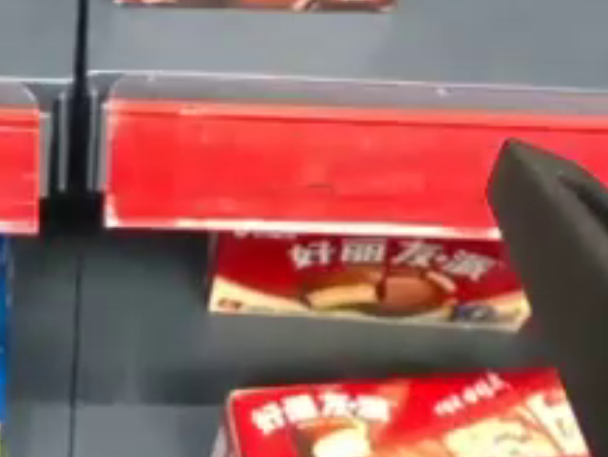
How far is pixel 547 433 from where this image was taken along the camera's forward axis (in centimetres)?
59.6

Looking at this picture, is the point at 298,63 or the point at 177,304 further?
the point at 177,304

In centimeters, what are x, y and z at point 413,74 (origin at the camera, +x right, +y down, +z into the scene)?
(3.3, -5.0, 31.1)

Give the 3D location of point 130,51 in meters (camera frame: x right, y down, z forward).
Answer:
(-0.055, -0.057, 0.289)

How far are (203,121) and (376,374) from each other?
44.2cm

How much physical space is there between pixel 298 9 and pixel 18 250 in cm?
44.0

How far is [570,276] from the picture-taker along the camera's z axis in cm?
11.5

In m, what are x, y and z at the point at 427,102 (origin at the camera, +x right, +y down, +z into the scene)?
(0.038, -0.041, 0.311)

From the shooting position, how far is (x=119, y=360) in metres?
0.66

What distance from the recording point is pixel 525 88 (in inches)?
12.47

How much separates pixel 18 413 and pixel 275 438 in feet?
0.62

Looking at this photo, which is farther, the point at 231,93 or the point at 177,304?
the point at 177,304

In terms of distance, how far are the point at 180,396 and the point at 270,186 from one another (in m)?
0.38

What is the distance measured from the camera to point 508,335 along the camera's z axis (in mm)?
740

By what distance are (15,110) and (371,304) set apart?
0.47 meters

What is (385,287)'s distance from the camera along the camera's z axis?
27.47 inches

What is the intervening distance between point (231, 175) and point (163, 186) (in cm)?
2.2

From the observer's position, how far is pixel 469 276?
0.69 m

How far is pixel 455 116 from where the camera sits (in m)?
0.31

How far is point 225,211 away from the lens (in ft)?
1.01
